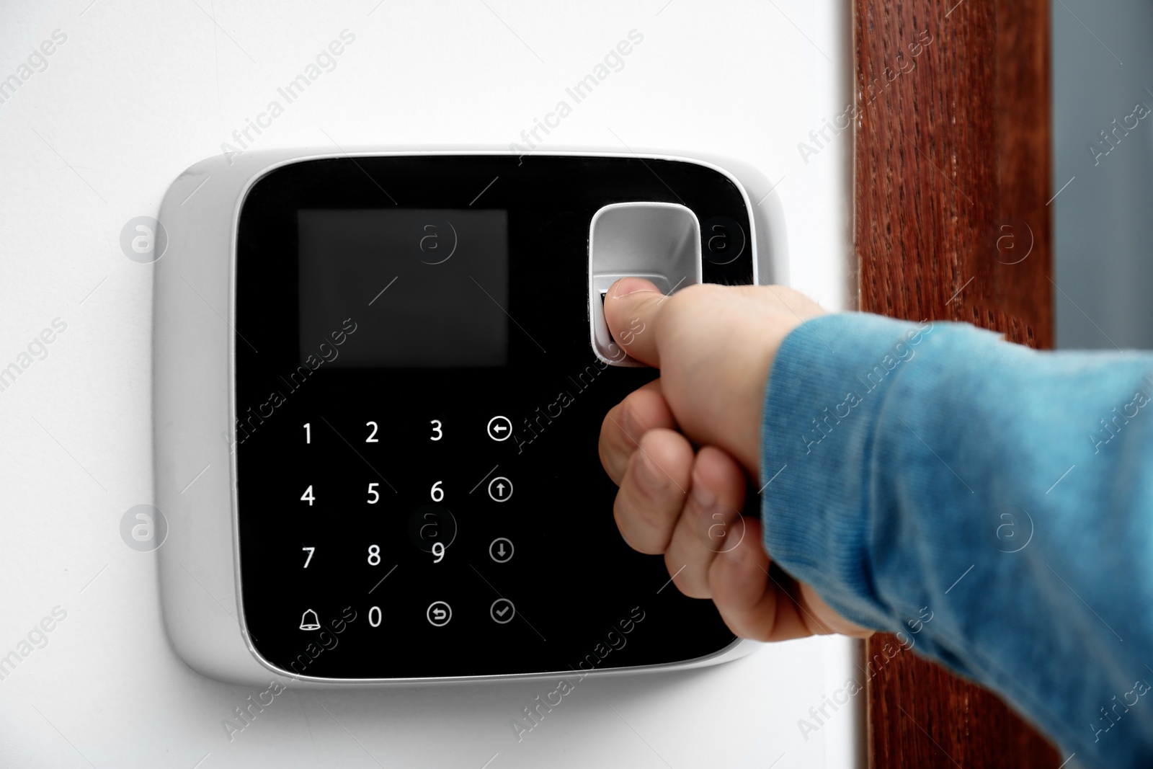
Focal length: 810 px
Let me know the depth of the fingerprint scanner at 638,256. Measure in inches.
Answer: 9.3 in.
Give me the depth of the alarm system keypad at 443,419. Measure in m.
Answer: 0.221 m.
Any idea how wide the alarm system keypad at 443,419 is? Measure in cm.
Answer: 14.2 cm.
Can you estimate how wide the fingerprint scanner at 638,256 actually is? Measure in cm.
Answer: 3.3 cm.
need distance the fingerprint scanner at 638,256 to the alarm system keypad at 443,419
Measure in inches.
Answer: 2.9 in.
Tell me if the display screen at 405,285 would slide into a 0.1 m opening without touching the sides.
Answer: Yes.
